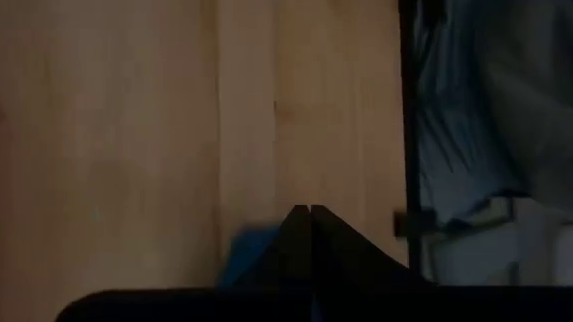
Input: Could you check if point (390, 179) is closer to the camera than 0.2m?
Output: nope
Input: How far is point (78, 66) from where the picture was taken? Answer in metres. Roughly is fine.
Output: approx. 0.20m
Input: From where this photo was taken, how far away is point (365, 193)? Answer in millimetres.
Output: approx. 308mm
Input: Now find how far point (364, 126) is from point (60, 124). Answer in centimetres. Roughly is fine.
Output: approx. 24cm
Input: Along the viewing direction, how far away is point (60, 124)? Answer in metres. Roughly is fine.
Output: approx. 0.19m
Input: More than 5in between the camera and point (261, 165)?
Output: yep
